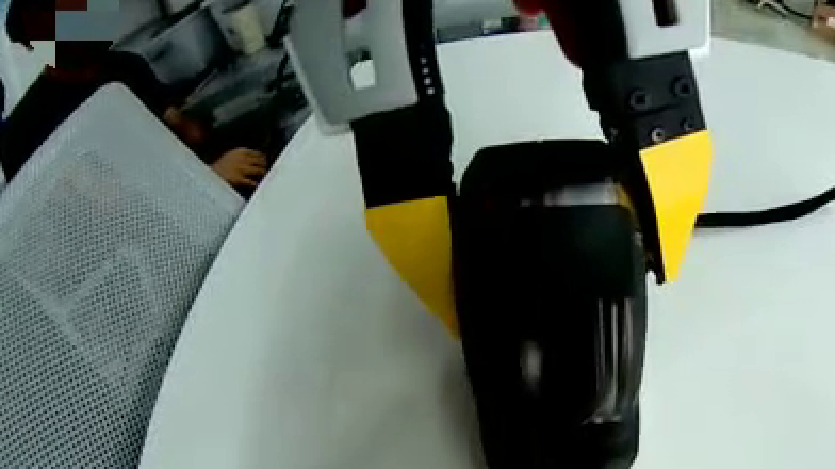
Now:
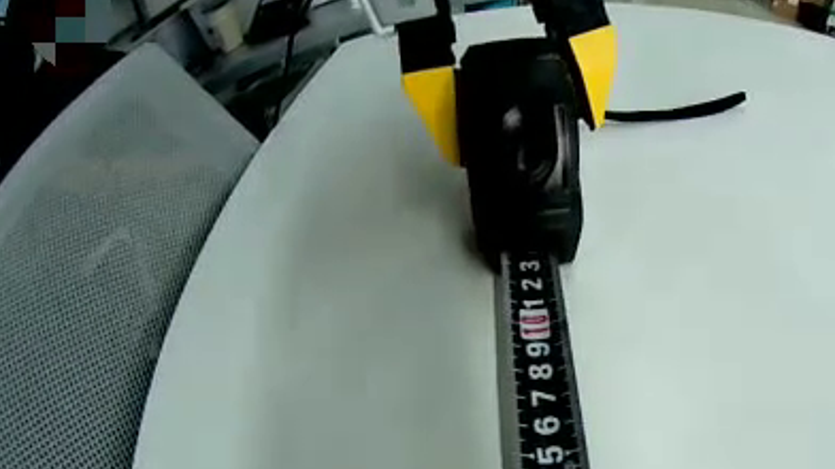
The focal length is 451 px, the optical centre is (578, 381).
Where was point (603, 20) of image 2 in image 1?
[696, 121]
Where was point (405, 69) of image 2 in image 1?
[370, 199]
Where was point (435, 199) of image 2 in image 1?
[438, 346]
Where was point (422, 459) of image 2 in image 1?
out of view
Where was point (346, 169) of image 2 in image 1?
[330, 271]
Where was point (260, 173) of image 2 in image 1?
[238, 254]
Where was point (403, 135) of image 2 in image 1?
hidden
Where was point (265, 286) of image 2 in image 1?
[235, 446]
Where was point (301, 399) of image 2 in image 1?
out of view
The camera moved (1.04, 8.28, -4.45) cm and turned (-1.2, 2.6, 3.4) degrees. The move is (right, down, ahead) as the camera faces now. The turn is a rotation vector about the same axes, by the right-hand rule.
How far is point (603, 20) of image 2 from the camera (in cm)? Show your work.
Same point in image 1: (696, 121)
Lens distortion: too large to triangulate
Estimated depth ≈ 15.2 cm
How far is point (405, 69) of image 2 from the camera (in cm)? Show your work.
Same point in image 1: (370, 199)
Lens distortion: too large to triangulate
Estimated depth ≈ 14.3 cm
